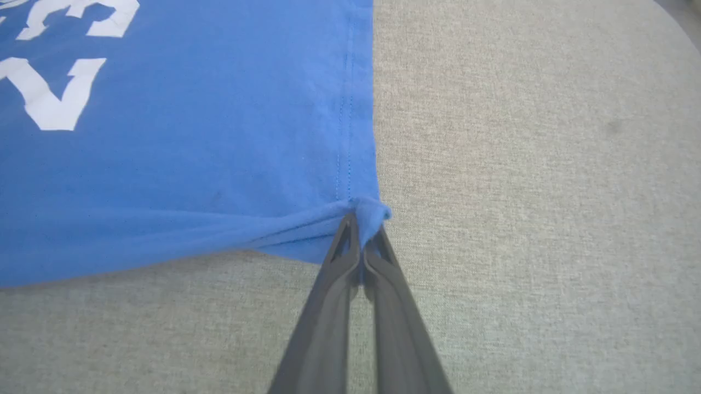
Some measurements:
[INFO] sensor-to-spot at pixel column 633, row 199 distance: 0.16 m
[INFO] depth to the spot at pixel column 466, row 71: 0.18 m
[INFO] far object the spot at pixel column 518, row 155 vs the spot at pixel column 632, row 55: the spot at pixel column 632, row 55
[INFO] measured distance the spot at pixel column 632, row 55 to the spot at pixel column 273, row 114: 0.30 m
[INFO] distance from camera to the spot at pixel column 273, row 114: 0.16 m
